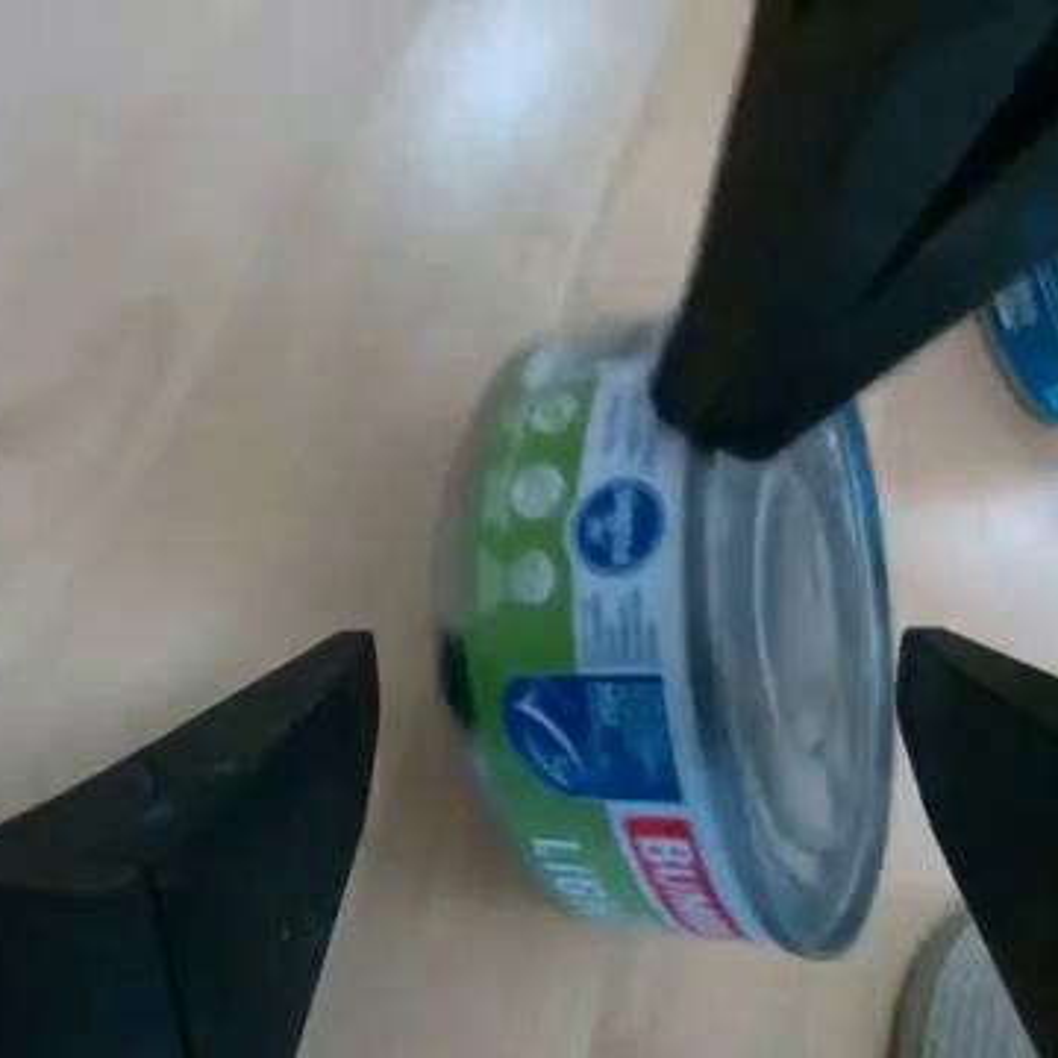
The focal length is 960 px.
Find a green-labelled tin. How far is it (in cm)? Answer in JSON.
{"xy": [665, 612], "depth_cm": 9.1}
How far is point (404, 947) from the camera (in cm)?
12.2
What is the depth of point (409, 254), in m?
0.148
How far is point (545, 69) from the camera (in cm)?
18.0
